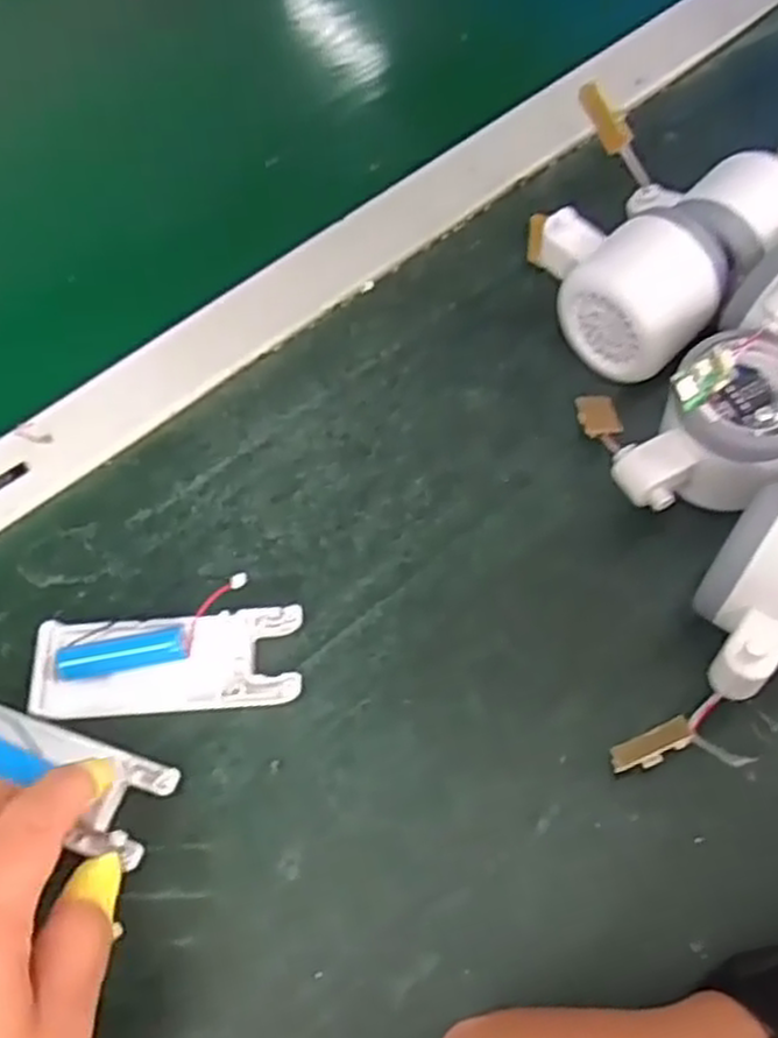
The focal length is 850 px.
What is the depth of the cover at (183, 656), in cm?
35.0
